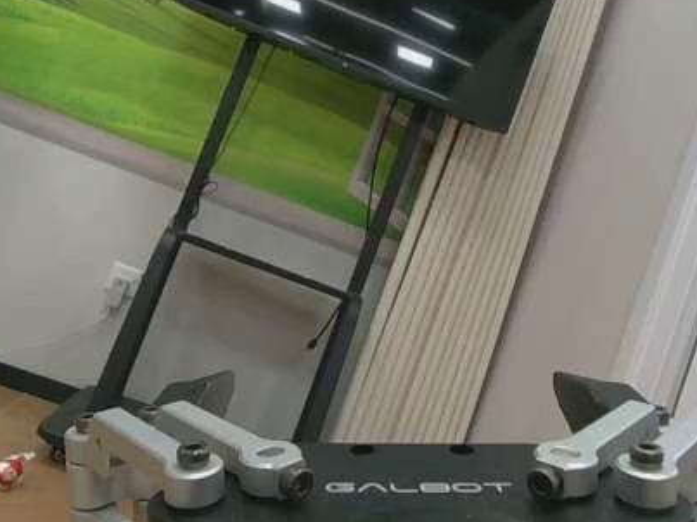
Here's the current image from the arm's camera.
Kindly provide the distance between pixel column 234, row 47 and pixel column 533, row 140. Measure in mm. Somewhere around 904 millimetres.
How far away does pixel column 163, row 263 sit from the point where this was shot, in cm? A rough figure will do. Looks like 170 centimetres.
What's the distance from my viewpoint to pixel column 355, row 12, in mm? Its depth is about 1722 millimetres.
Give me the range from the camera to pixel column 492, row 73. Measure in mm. Looks like 1767 millimetres.
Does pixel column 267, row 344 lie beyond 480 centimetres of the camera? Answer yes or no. no
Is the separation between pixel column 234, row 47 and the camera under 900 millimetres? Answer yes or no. no
